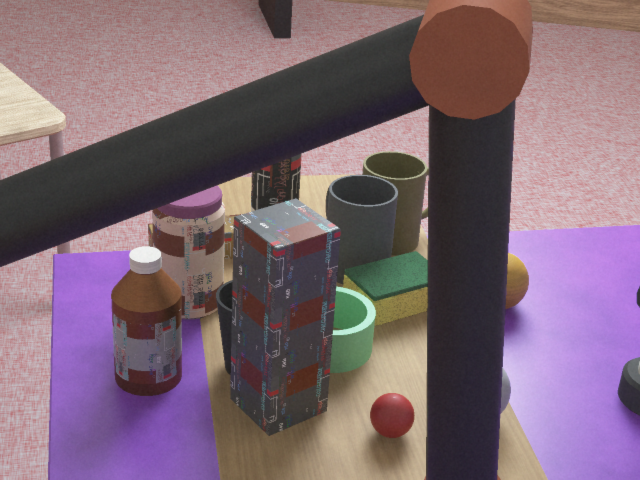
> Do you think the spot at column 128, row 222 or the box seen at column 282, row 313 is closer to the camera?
The box seen at column 282, row 313
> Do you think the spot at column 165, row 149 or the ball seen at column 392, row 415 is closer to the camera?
The spot at column 165, row 149
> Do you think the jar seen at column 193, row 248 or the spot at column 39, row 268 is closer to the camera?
The jar seen at column 193, row 248
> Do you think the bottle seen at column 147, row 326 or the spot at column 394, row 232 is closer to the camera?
The bottle seen at column 147, row 326
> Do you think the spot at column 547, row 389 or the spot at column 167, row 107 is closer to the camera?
The spot at column 547, row 389
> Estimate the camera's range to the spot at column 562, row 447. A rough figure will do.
About 1053mm
